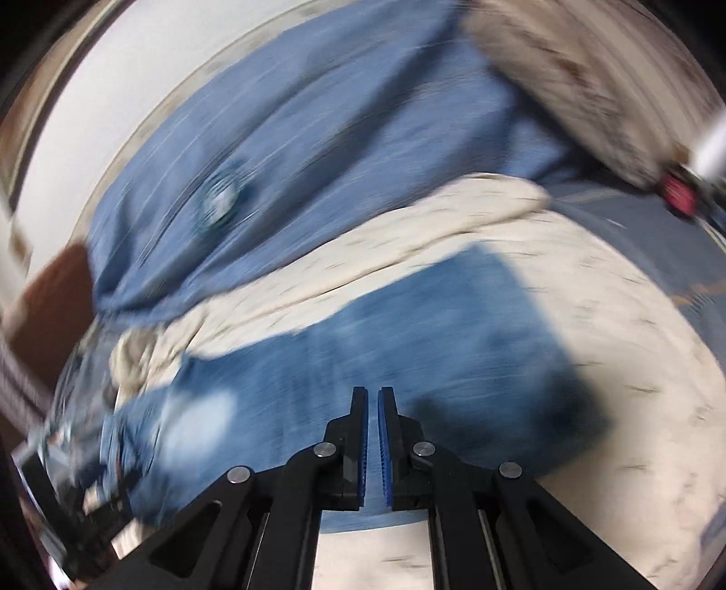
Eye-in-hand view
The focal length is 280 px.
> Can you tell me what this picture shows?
A black two-fingered gripper is held over a piece of blue fabric on a cream patterned cloth, with more blue and striped fabric behind it.
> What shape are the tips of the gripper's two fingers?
They are narrow, upright rectangles.
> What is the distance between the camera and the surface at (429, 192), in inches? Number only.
13.8
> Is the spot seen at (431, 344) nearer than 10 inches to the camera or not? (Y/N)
Y.
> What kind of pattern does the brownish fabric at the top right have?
It has stripes running along it.
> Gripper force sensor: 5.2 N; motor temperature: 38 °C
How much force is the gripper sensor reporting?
5.2 N
